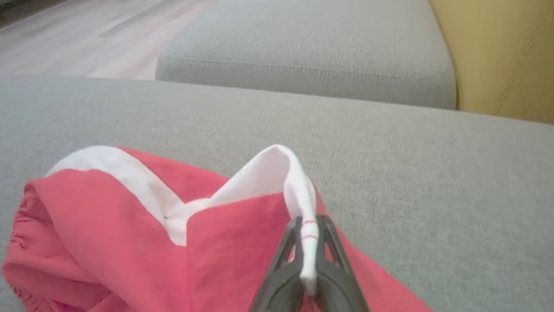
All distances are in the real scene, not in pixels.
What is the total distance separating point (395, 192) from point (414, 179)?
0.079 ft

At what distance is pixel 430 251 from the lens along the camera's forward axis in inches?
6.77

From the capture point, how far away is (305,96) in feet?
1.175

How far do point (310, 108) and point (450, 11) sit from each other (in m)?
0.568

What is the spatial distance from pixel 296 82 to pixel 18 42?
1950mm

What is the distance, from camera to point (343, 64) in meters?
0.506

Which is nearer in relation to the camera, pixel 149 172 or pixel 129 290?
pixel 129 290

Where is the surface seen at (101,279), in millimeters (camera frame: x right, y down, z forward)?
(-80, 56, 133)

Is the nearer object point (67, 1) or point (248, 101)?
point (248, 101)

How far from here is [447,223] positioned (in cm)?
18.8

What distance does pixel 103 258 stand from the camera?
0.443 ft

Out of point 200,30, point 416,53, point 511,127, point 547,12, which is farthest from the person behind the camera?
point 200,30

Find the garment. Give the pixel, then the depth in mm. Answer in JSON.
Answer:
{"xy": [120, 261], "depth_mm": 133}

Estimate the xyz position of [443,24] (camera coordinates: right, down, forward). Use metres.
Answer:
(0.402, -0.318, 0.721)

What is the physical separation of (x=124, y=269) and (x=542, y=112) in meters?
0.520

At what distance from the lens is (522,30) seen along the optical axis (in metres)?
0.368

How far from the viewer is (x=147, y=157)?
0.665 feet

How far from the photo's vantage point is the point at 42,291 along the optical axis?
153 mm
